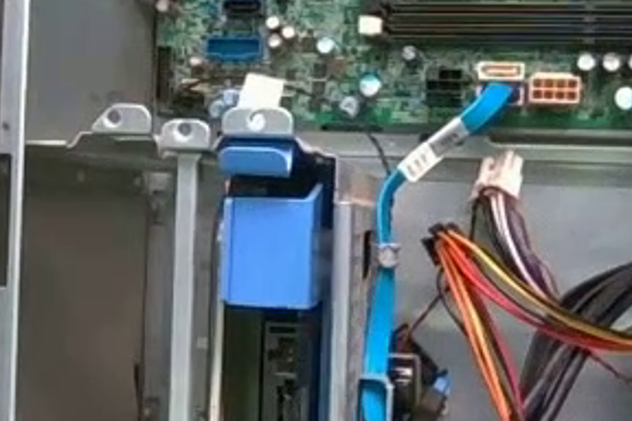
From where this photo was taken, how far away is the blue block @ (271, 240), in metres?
0.210 m

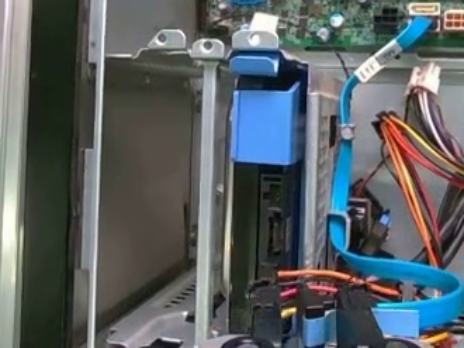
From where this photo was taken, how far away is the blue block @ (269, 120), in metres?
0.202 m

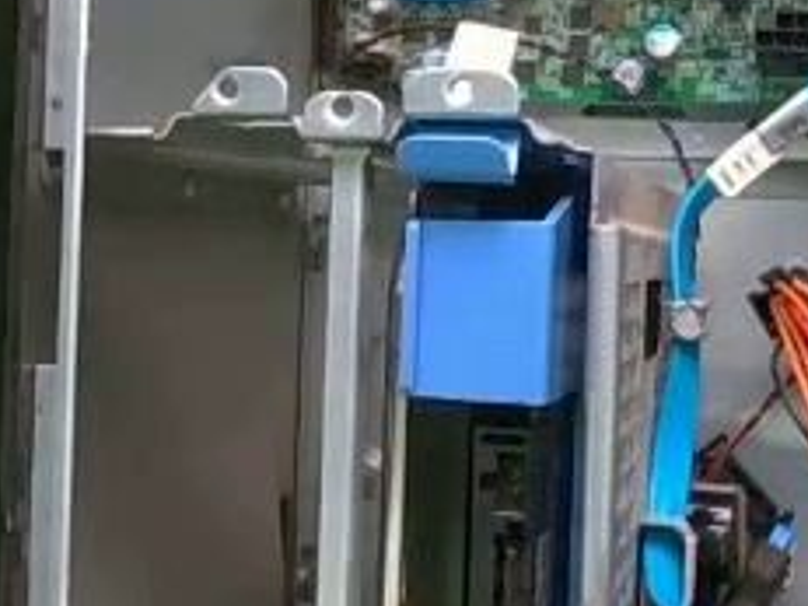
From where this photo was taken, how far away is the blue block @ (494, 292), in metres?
0.202 m

